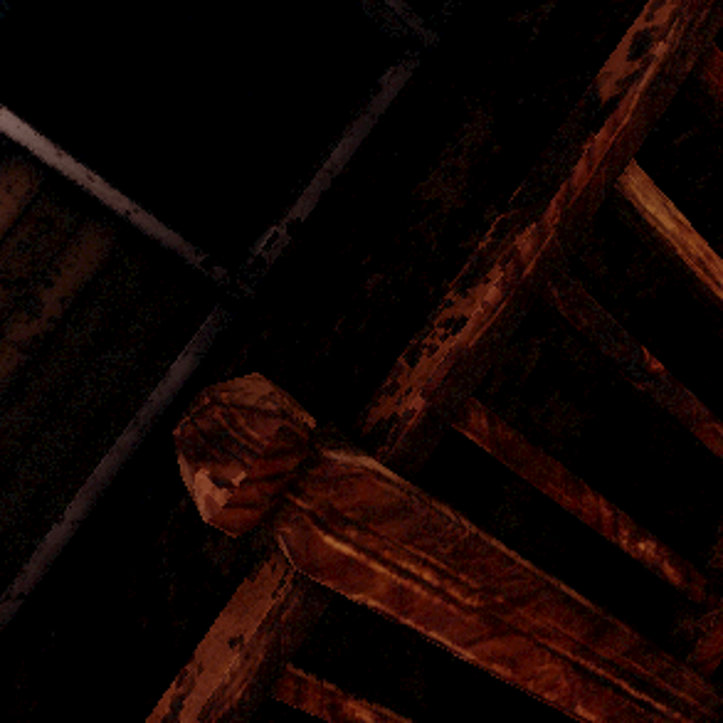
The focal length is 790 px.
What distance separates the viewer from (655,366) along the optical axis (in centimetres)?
112

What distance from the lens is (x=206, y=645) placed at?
102cm

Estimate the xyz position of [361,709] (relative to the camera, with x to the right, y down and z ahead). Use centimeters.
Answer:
(0, 44, 106)

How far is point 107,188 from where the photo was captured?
11.7ft

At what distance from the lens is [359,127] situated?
161 inches

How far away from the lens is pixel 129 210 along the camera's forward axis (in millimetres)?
3638

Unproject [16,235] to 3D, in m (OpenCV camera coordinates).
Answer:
(-1.56, -0.59, 3.60)

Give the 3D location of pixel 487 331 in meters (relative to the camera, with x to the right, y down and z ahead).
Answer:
(0.16, -0.04, 0.97)

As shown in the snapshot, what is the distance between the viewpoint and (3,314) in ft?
12.0

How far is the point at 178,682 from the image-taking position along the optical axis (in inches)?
40.2

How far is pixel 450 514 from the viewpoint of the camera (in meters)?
1.00

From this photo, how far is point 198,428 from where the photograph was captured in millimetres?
879
